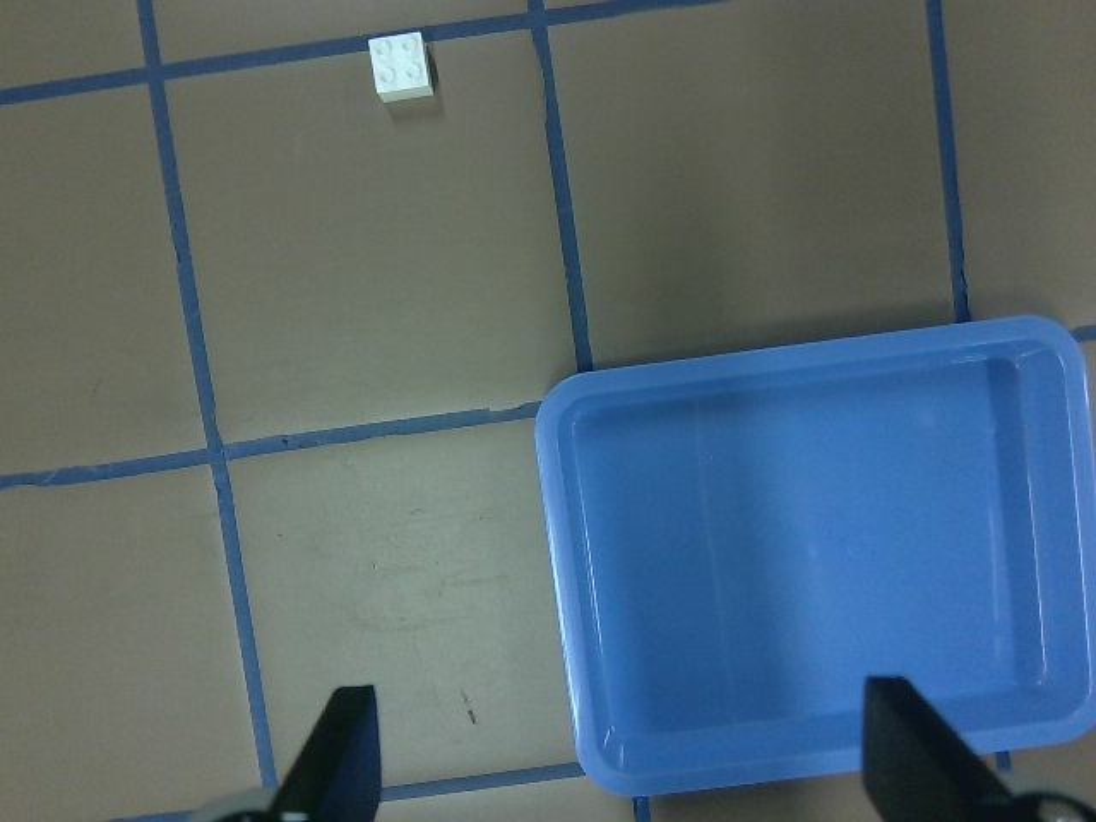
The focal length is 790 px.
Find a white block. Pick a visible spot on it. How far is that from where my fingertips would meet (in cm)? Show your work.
Where the fingertips would meet: at (614, 699), depth ~ 16.0 cm
White block: at (401, 69), depth ~ 47.3 cm
Forward = object depth - fingertip depth = 47.3 - 16.0 = 31.3 cm
Right of the fingertips ~ -10.2 cm
Down from the fingertips ~ -26.3 cm
Total distance = sqrt(forward**2 + right**2 + down**2) = sqrt(31.3**2 + (-10.2)**2 + (-26.3)**2) = 42.1 cm
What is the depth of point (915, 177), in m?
0.496
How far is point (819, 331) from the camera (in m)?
0.503
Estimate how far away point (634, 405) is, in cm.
50.5
